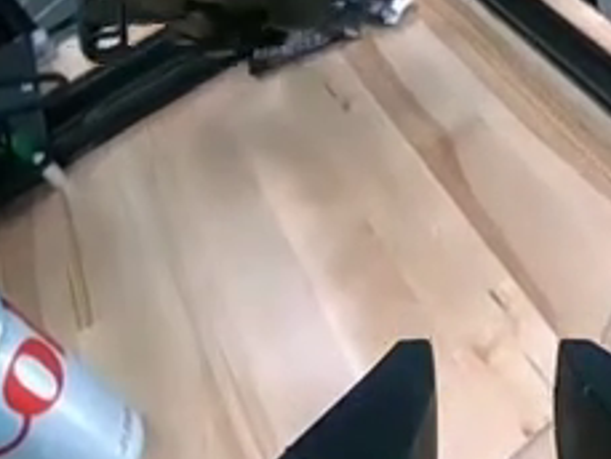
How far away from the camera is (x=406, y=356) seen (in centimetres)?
10.0

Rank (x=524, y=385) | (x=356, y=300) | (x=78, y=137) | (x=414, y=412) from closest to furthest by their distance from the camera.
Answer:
(x=414, y=412), (x=524, y=385), (x=356, y=300), (x=78, y=137)

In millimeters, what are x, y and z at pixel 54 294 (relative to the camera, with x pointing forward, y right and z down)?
(557, -151, 40)

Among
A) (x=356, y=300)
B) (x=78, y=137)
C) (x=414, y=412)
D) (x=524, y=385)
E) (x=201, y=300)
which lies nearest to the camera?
(x=414, y=412)

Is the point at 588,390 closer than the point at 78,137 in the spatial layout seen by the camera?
Yes

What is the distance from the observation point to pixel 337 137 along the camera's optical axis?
540 millimetres

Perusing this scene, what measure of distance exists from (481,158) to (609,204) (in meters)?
0.084

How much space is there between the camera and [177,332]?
1.596 feet

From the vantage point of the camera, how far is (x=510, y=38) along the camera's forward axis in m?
0.528

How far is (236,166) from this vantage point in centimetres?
56.4

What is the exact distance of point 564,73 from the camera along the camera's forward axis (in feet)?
1.581

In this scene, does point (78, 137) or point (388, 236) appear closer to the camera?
point (388, 236)

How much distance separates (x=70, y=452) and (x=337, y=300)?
0.144 metres

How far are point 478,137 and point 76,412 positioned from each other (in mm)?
253

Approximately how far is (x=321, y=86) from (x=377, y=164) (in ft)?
0.328

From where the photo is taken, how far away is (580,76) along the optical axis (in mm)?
468

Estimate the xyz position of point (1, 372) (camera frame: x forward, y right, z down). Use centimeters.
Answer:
(36.6, -12.0, 5.7)

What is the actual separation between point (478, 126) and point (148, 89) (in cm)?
27.2

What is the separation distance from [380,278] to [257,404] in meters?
0.087

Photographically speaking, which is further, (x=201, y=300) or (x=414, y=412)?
(x=201, y=300)

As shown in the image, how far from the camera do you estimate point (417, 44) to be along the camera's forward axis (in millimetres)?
567

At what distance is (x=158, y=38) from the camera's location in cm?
69.3

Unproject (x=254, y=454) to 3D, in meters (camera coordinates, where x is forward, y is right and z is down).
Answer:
(0.409, -0.022, 0.105)
